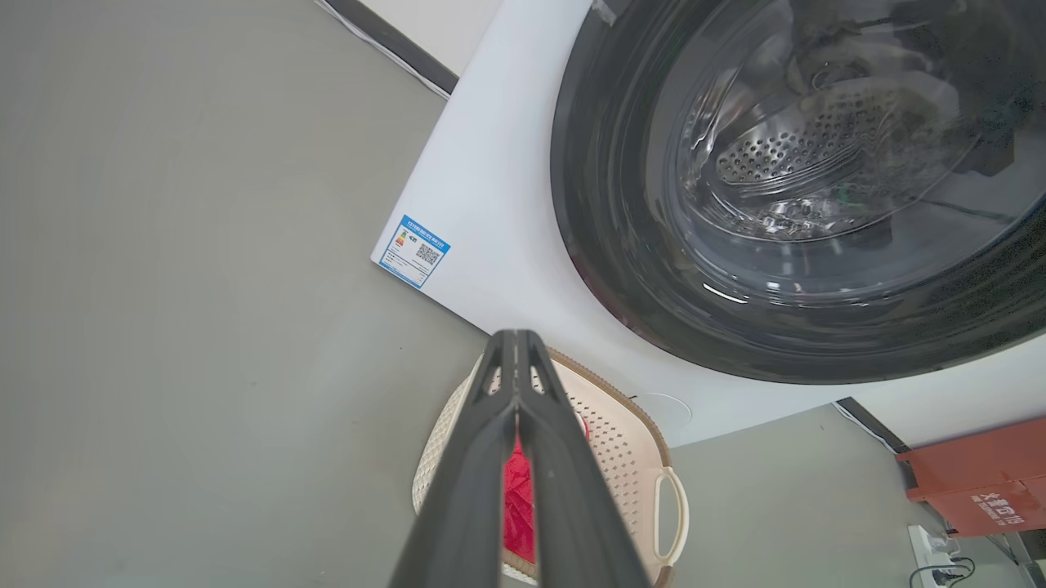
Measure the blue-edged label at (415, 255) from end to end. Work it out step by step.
Real span ≈ 6.6 cm
Opposite edges: (392, 239), (434, 268)
Span in pixels = √((434 − 392)² + (268 − 239)²) = 51 px
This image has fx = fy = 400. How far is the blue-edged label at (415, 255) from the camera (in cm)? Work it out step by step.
Depth = focal length × real span / span in pixels = 400 × 6.6 / 51 = 51.8 cm
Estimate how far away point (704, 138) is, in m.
0.36
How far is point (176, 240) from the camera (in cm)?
46.5
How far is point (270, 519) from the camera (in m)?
0.38
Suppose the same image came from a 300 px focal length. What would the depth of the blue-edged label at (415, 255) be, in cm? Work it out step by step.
Depth = focal length × real span / span in pixels = 300 × 6.6 / 51 = 38.8 cm
